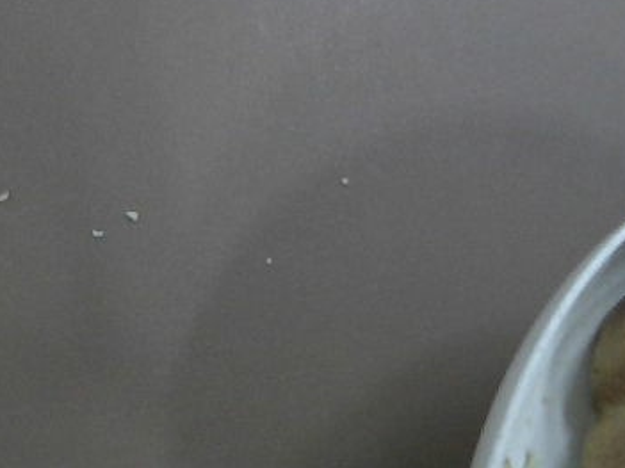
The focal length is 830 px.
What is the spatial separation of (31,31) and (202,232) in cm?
6.3

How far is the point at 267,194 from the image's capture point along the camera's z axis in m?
0.218

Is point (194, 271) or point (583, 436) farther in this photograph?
point (194, 271)

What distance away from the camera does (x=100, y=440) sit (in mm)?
197

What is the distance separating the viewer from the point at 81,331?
0.199 m

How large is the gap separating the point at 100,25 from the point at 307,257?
0.078 metres

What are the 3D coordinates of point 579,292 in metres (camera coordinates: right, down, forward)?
(0.060, 0.013, 0.183)

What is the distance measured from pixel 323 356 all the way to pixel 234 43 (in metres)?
0.086

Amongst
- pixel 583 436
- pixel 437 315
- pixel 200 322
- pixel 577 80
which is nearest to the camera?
pixel 583 436

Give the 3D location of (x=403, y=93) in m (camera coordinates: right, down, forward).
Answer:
(0.026, -0.040, 0.235)

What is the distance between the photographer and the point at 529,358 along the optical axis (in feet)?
0.578

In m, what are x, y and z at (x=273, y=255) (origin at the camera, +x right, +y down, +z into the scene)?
(-0.010, 0.005, 0.216)

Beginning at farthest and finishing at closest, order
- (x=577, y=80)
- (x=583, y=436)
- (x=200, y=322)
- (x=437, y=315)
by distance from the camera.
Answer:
(x=577, y=80) → (x=437, y=315) → (x=200, y=322) → (x=583, y=436)

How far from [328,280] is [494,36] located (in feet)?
0.306

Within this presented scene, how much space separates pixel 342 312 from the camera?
220 millimetres

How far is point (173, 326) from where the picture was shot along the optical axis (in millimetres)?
206

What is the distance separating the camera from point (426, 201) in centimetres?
23.3

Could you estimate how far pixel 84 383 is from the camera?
198 millimetres

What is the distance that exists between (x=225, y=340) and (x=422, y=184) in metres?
0.070

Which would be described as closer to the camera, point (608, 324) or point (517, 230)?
point (608, 324)

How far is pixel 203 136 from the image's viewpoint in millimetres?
214

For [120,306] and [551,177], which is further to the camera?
[551,177]

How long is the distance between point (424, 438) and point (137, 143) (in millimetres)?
107
